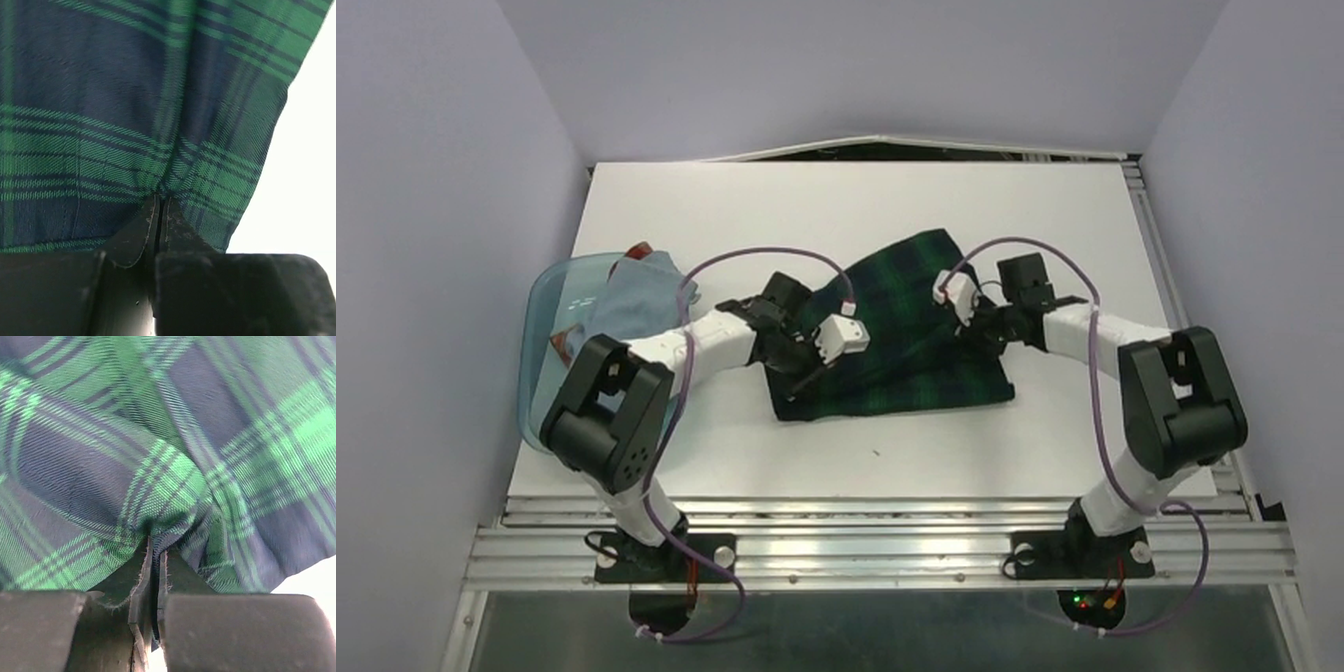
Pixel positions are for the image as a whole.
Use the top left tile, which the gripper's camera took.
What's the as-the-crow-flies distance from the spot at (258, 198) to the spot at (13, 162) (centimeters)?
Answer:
About 13.0 centimeters.
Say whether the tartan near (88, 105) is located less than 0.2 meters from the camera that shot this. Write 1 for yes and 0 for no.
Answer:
1
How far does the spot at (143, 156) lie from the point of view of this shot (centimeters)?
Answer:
About 13.1 centimeters.
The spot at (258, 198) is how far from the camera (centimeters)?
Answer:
About 16.3 centimeters.
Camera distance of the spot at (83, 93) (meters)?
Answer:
About 0.117 meters.
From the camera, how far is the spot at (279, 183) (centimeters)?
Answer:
About 16.1 centimeters.
